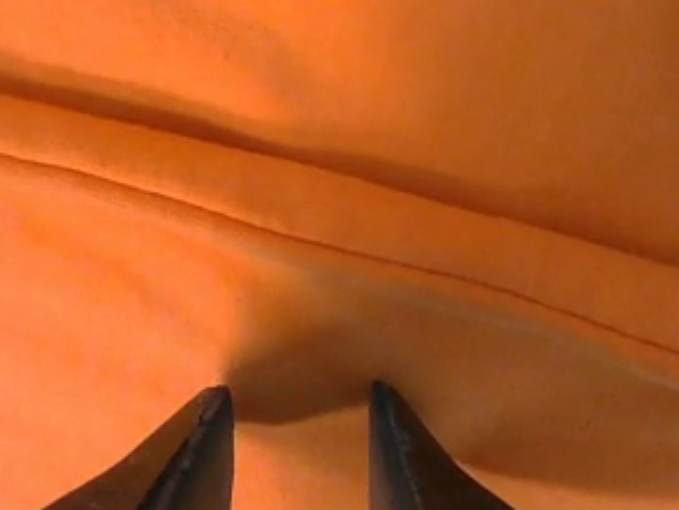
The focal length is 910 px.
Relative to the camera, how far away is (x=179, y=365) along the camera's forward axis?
15.0 centimetres

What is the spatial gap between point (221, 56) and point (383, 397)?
2.16 inches

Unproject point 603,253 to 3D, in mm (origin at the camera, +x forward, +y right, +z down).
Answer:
(121, 35, 0)

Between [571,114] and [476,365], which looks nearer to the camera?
[571,114]

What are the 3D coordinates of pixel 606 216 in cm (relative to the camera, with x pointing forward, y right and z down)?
(11.8, 3.4, -0.5)

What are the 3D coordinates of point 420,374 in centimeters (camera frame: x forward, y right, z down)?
(13.8, 1.2, 1.8)

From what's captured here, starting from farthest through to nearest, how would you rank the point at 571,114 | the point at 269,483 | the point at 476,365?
the point at 269,483 > the point at 476,365 > the point at 571,114

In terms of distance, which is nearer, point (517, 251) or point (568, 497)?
point (517, 251)

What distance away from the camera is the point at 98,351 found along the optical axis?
0.153 meters

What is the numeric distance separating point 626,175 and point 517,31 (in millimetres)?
23

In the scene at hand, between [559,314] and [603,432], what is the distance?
2.5cm

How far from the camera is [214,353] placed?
0.479ft

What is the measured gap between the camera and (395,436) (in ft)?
0.389

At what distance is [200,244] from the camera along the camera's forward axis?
133 mm

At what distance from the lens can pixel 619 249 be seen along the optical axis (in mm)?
121

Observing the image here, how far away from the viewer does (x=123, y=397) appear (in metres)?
0.158

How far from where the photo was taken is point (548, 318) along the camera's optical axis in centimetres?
12.3

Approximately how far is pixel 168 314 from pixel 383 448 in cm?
4.4

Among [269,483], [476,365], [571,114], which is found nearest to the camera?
[571,114]

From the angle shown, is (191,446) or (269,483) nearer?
(191,446)

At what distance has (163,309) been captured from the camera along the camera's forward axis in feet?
0.472

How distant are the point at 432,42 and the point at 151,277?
0.190 ft

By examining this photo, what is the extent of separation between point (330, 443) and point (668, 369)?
0.057 m
